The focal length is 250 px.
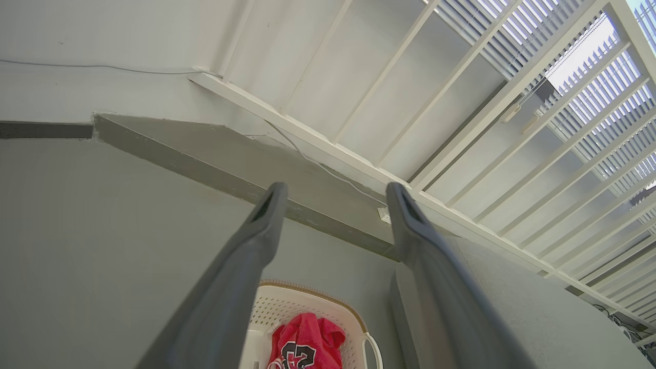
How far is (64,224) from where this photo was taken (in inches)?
18.31

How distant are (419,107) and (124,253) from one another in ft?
3.504

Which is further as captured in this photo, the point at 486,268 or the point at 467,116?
the point at 467,116

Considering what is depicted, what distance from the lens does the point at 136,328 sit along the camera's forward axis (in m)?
0.421

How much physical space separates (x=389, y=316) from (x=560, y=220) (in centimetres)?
101.9

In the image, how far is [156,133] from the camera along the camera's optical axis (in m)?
0.681

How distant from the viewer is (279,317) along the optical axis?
0.514m

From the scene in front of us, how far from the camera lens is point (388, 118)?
1065mm

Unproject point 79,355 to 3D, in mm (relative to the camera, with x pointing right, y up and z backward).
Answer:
(-380, -278, -354)

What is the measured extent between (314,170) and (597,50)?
1.046 meters

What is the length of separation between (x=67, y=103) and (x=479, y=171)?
1.442 meters

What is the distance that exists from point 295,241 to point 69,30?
2.340ft

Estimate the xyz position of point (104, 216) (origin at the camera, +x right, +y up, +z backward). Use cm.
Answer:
(-47.5, -8.6, -51.9)

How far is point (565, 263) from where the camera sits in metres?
1.285

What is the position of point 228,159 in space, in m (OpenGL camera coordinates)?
(-0.305, 0.051, -0.778)

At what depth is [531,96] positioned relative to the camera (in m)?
0.860

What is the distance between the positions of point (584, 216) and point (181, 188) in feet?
5.571

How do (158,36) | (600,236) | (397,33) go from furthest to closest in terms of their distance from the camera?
(600,236) → (397,33) → (158,36)

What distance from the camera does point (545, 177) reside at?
1020 millimetres

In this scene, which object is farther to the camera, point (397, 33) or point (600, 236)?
point (600, 236)

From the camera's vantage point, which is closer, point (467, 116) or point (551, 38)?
point (551, 38)

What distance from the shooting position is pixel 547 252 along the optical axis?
1239 mm

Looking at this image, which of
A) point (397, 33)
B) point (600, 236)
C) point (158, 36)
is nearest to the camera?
point (158, 36)
